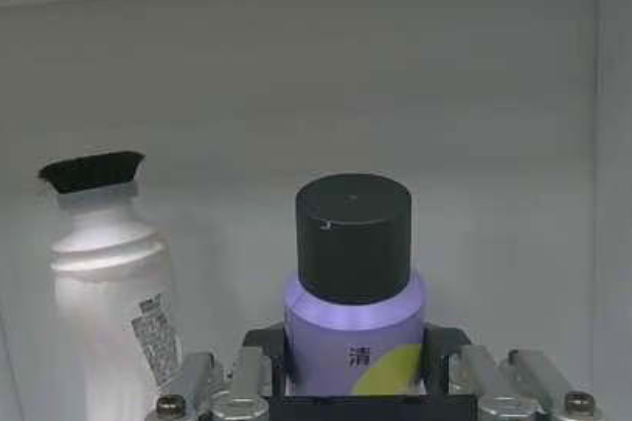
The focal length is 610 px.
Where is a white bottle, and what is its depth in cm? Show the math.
Pixel: (114, 283)
Opposite edges: (83, 361), (180, 345)
Apparent size = √((180 - 83)² + (361 - 345)²) = 98 px
True size ≈ 3.2 cm
Distance = focal length × true size / apparent size = 610 × 3.2 / 98 = 19.9 cm
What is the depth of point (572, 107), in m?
0.241
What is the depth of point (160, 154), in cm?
25.6
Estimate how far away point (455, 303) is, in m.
0.260
